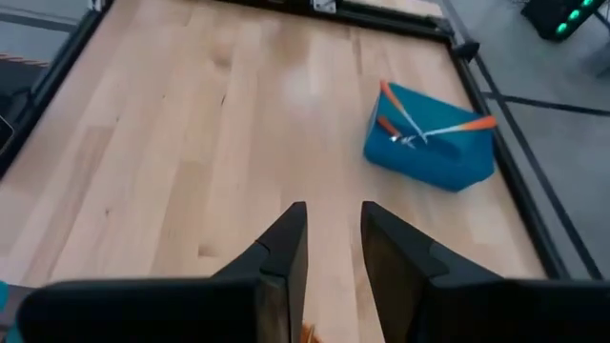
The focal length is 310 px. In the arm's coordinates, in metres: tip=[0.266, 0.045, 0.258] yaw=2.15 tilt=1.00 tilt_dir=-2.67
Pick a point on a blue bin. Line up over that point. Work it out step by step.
Blue bin: pixel (430, 164)
Going straight down, the gripper lands at: (271, 340)
Gap right in the picture ~ 0.211 m
Gap up in the picture ~ 0.225 m
Picture right, in the arm's axes = (cos(yaw), sin(yaw)) = (cos(2.15), sin(2.15)) = (-0.547, 0.837)
Picture up, in the arm's axes = (-sin(yaw), cos(yaw)) = (-0.837, -0.547)
Move = gap right * picture right + gap up * picture up = 0.211 * (-0.547, 0.837) + 0.225 * (-0.837, -0.547) = (-0.304, 0.054) m
Target = tip + move = (0.266, 0.045) + (-0.304, 0.054) = (-0.038, 0.099) m
Length of the move = sqrt((-0.304)**2 + 0.054**2) = 0.309 m
Lined up to begin with (within 0.02 m)? 0.309 >= 0.02, so no
